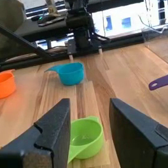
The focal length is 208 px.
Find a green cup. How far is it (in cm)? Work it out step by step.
Location: (84, 137)
Edge pixels: (86, 118), (86, 158)
Apparent size = 158 - 118 = 40 px
Physical size ≈ 6.6 cm
Distance = focal length · physical size / apparent size = 208 · 6.6 / 40 = 34.3 cm
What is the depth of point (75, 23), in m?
0.706
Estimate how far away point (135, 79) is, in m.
0.510
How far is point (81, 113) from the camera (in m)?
0.428
